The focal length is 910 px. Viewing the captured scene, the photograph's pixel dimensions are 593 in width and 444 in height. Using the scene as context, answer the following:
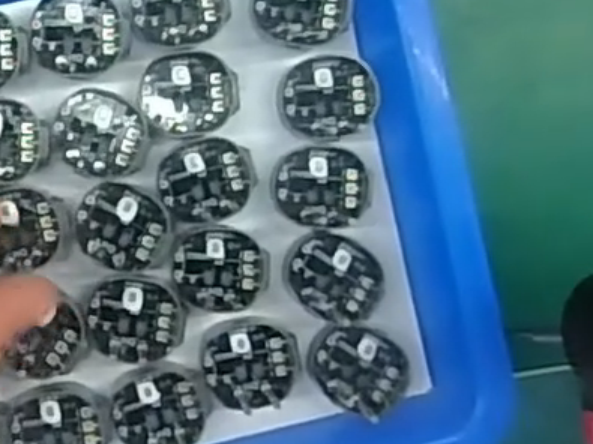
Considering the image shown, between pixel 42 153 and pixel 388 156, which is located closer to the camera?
pixel 42 153

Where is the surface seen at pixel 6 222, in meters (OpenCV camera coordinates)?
(-0.082, 0.000, 0.249)

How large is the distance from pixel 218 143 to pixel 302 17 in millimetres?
45

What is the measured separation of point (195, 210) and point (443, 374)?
90 mm

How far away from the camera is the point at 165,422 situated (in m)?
0.262

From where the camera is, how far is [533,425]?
43.72 inches

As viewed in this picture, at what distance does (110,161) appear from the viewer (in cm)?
25.6

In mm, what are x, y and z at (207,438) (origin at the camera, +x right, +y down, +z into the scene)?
(-27, 65, 277)

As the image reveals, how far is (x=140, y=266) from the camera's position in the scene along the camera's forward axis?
25.8 centimetres

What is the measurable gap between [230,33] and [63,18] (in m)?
0.051

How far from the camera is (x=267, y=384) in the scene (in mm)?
267

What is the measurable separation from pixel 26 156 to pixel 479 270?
13.3 centimetres

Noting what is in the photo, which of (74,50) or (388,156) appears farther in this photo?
(388,156)

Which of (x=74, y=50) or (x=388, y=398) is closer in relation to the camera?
(x=74, y=50)

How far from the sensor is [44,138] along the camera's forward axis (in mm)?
251

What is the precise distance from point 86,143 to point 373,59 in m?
0.089

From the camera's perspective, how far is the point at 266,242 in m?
0.274

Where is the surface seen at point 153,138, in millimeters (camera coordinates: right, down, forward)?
(-41, -24, 258)

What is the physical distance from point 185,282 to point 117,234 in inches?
0.94

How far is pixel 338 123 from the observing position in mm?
270

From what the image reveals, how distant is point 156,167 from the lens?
259 millimetres
